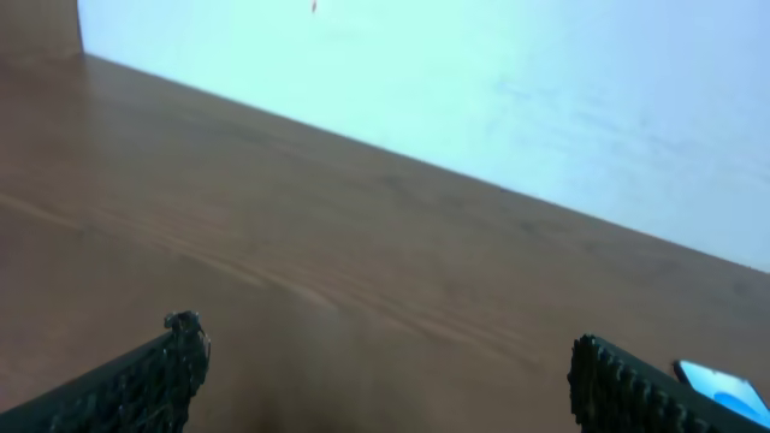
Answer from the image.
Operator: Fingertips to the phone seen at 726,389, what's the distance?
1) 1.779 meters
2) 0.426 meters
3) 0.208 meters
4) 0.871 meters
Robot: 2) 0.426 meters
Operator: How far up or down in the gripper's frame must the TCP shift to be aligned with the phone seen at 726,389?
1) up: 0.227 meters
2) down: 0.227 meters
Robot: 2) down: 0.227 meters
